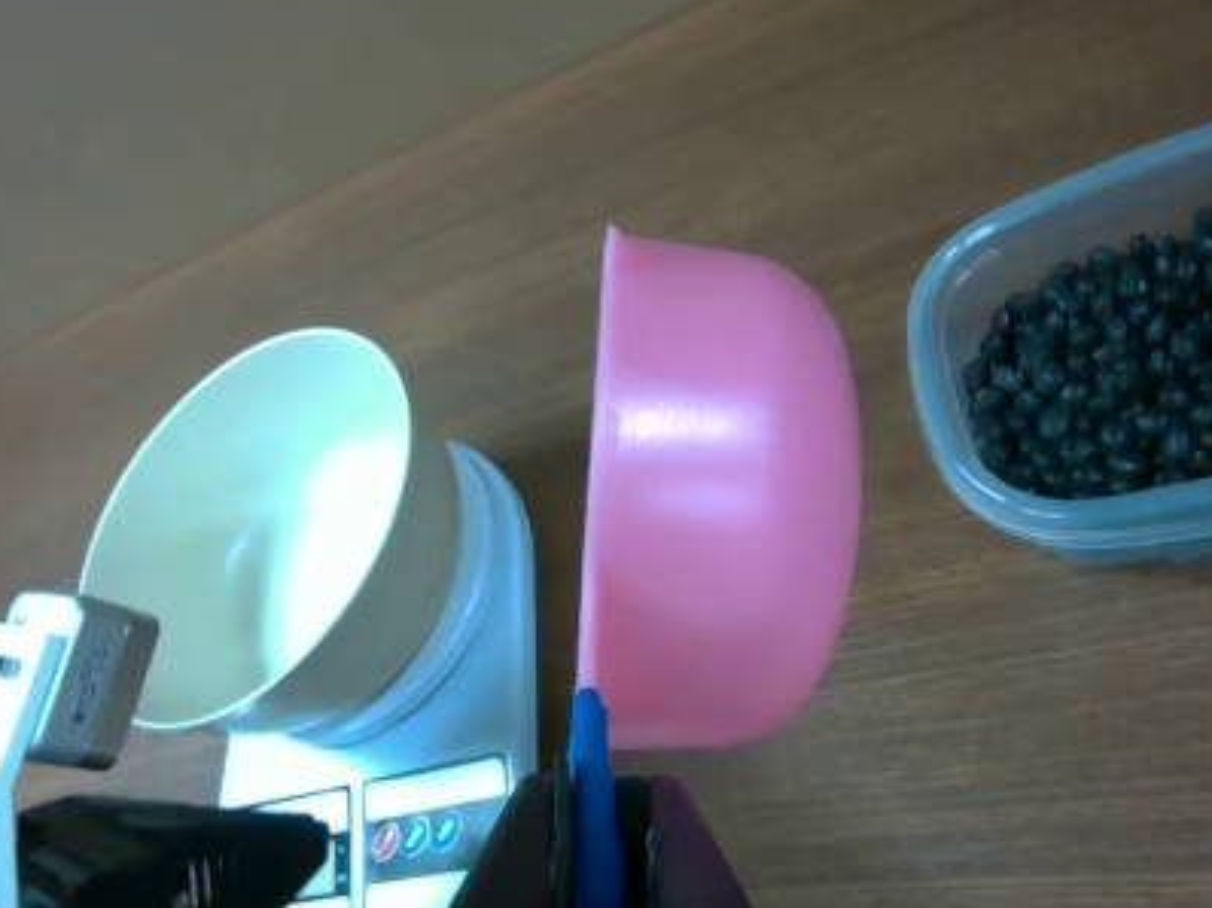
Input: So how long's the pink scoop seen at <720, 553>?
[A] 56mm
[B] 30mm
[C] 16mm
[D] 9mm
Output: [A]
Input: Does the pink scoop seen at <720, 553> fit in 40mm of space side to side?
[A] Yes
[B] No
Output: [A]
